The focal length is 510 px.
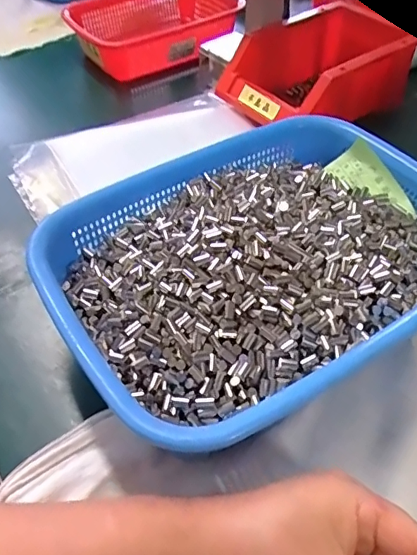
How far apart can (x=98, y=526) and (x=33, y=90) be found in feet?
2.121

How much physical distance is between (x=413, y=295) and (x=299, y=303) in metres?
0.080

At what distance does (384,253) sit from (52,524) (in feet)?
0.872

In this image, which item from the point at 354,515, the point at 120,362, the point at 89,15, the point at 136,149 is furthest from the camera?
the point at 89,15

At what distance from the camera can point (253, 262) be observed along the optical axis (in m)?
0.327

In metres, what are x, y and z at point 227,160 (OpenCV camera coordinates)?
(0.016, -0.095, 0.415)

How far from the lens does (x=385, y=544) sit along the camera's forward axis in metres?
0.227

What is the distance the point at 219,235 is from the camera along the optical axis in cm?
33.8

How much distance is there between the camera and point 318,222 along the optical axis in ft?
1.184

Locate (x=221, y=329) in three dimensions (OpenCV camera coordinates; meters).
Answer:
(0.008, 0.032, 0.308)

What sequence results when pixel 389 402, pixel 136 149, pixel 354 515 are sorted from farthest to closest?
pixel 136 149 > pixel 389 402 > pixel 354 515

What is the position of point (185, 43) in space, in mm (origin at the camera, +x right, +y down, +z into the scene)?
(-28, -287, 626)

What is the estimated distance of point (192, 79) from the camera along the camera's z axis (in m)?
0.662

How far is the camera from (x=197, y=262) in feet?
1.072

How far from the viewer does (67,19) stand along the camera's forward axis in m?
0.635

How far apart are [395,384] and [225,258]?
0.142 m

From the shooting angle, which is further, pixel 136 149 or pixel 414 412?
pixel 136 149

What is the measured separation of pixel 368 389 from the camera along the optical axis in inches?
13.50

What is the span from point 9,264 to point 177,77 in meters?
0.350

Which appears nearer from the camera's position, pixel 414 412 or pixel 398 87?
pixel 414 412

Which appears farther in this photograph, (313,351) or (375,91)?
(375,91)

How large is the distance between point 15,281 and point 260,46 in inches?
13.81

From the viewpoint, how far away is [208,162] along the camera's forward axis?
15.95 inches
